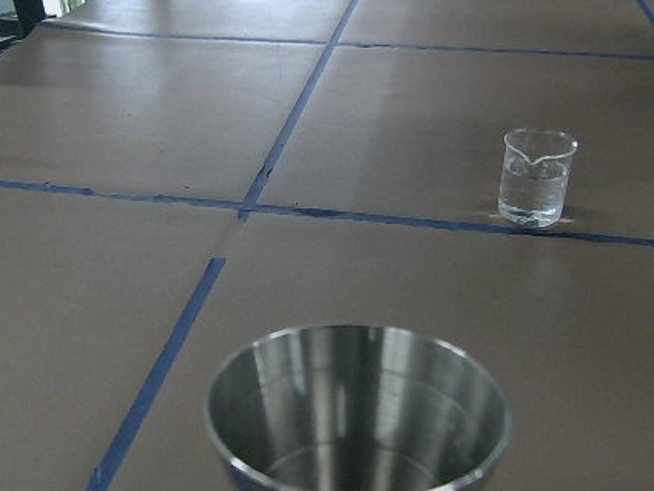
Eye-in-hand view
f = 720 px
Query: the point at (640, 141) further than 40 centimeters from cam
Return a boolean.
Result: True
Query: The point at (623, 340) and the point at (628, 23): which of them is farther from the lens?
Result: The point at (628, 23).
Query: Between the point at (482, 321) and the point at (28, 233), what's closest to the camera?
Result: The point at (482, 321).
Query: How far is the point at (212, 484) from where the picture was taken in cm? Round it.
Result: 34 centimeters.
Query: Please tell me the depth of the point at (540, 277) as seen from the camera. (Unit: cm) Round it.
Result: 48 centimeters.
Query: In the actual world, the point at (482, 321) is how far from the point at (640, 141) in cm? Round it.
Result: 31 centimeters.
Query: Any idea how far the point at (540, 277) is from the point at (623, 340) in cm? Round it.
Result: 7 centimeters.
